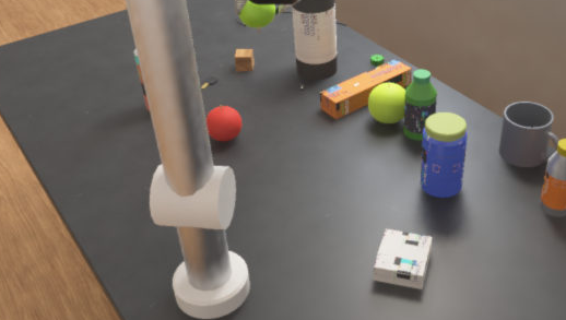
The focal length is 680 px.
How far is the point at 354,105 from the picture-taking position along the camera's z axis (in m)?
1.320

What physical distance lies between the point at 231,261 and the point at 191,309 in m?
0.087

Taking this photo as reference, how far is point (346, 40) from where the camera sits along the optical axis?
5.118ft

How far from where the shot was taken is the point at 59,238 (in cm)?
200.3

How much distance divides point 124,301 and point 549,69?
1044mm

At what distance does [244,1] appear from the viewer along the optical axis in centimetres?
106.8

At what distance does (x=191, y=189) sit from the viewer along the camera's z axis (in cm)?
83.6

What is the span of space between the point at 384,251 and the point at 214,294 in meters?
0.247

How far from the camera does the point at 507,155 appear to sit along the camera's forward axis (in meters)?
1.158

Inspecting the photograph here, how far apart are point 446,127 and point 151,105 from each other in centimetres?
48.1

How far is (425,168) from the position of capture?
108.6 cm

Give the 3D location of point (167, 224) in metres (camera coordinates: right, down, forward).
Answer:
(-0.144, 0.080, 0.870)

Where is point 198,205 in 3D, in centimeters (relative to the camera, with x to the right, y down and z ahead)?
(-10.2, 5.5, 84.0)

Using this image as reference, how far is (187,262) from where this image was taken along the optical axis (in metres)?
0.925

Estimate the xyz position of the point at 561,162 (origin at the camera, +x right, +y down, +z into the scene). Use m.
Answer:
(0.420, 0.004, 0.995)

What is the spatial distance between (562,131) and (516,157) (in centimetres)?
45.4

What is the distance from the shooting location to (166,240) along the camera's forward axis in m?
1.081
